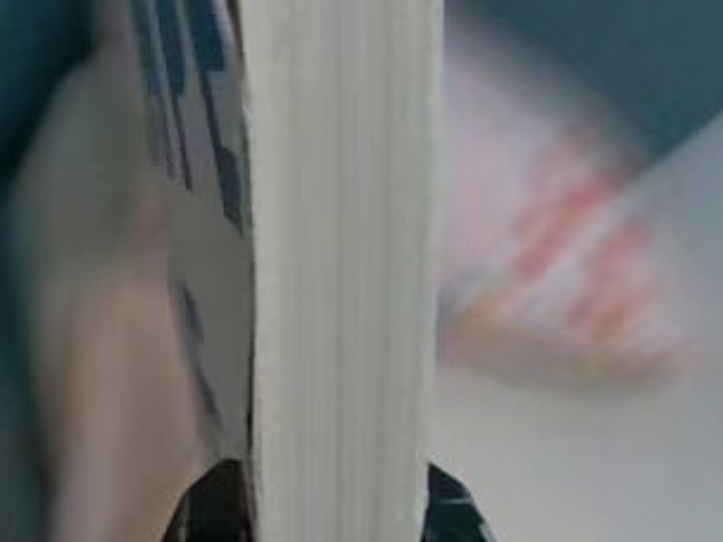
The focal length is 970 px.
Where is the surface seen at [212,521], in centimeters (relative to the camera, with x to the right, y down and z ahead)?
(-1.2, 2.1, 7.7)

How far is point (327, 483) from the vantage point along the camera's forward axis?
7.7 centimetres

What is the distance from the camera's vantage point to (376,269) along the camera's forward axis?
0.078 meters

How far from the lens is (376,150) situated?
7.8cm

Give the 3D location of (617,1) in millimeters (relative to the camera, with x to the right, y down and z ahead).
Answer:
(243, -260, 993)

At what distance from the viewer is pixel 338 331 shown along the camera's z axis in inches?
3.03

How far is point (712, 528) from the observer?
0.814 metres

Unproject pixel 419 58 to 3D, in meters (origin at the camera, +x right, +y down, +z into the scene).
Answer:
(0.004, -0.017, 0.078)

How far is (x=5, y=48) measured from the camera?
38.14 inches

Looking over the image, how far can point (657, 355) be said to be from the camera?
35.37 inches

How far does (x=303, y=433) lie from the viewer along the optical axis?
0.251 ft

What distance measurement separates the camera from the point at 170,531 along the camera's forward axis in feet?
0.256
